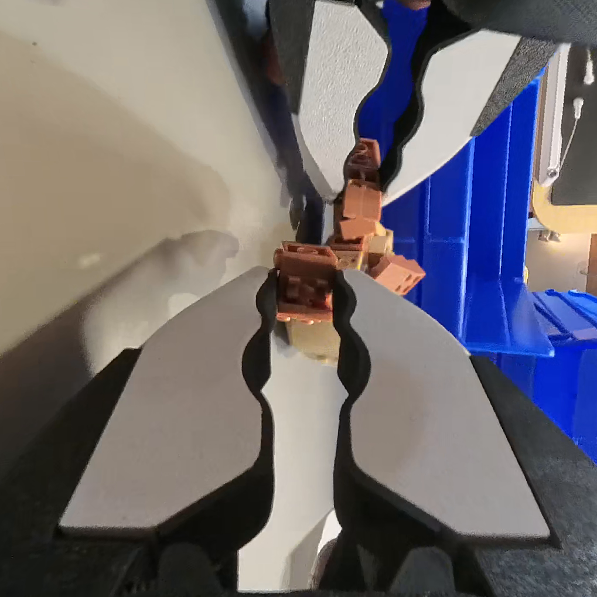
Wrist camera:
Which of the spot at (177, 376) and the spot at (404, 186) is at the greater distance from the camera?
My answer is the spot at (404, 186).
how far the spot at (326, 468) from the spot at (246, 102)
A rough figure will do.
Close to 22 centimetres.
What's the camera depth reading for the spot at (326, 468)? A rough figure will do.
It's about 30 centimetres away.
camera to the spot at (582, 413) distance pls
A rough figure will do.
Roughly 33 centimetres from the viewpoint.
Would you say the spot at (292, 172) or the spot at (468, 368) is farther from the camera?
The spot at (292, 172) is the farther one.
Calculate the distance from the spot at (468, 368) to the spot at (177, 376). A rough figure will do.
Around 6 centimetres, point to point.
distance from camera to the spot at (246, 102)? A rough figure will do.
18 centimetres from the camera.
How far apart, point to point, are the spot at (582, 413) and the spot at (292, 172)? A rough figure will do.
It's about 28 centimetres.
